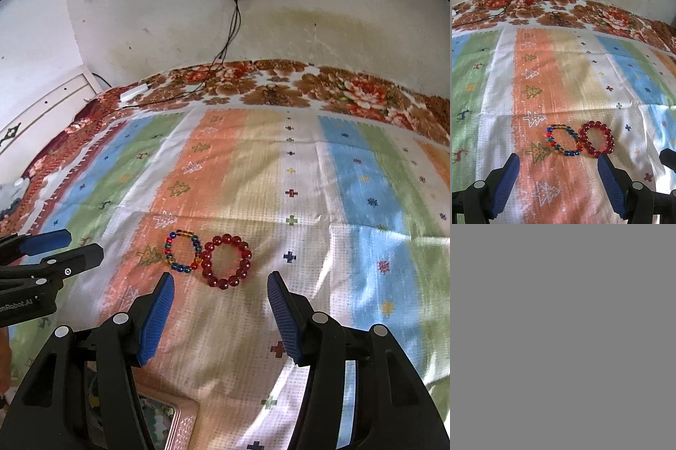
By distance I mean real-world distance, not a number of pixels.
Straight-line distance, pixel 631,186 to pixel 495,16: 77.6 cm.
Pixel 631,186 is at a depth of 7.1 cm.
Along the camera's viewing axis, pixel 631,14 is 78.6 cm out.
Pixel 632,178 and pixel 637,29 sit about 87.9 cm from each other.
Pixel 495,16 is more remote from the camera than pixel 632,178 by 31.3 cm.
Going straight from pixel 595,66 to pixel 605,162 covers 36.0 cm.
